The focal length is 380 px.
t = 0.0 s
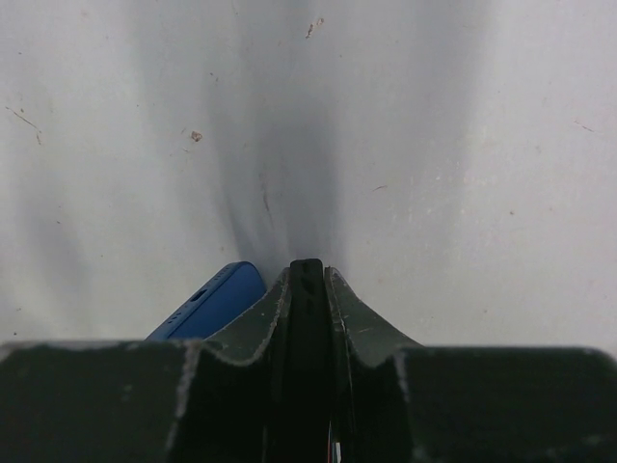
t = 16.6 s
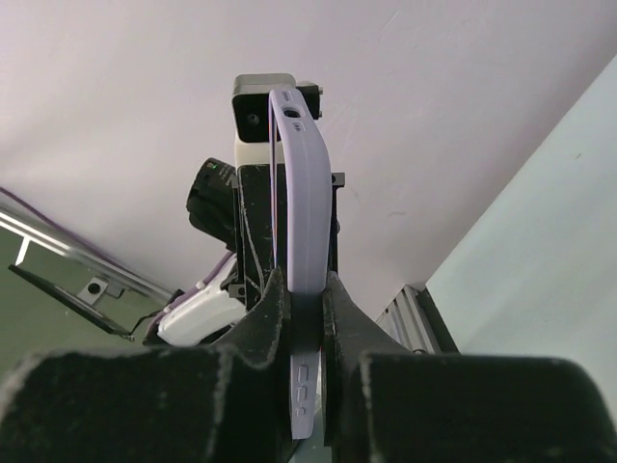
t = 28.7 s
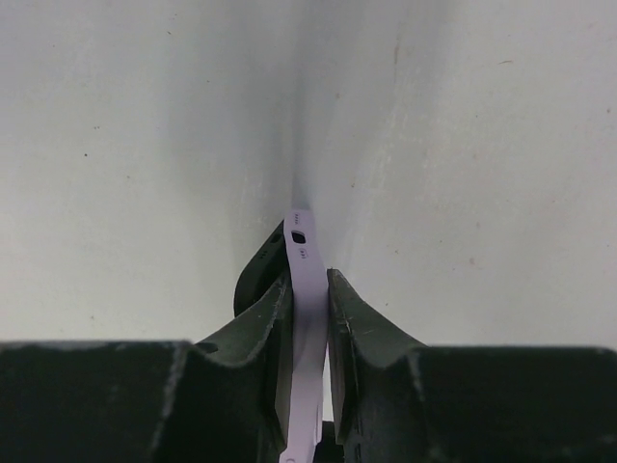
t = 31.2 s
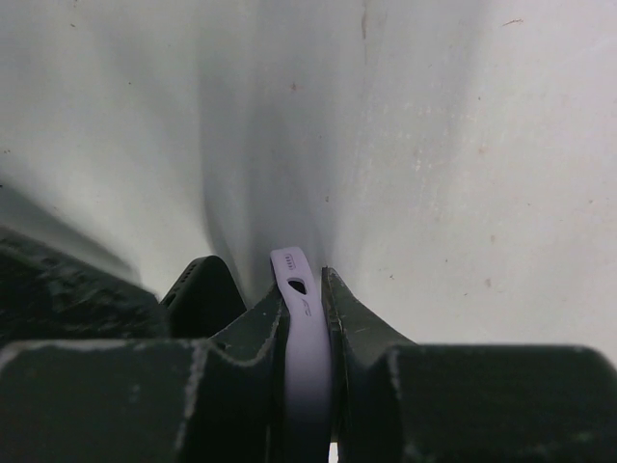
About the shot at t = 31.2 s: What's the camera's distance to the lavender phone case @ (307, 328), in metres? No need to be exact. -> 0.10 m
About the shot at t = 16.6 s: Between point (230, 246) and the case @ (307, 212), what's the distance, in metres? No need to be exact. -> 0.27 m
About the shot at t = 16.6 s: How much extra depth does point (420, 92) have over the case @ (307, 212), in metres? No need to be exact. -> 0.55 m
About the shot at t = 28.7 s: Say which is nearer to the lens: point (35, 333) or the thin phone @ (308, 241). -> the thin phone @ (308, 241)
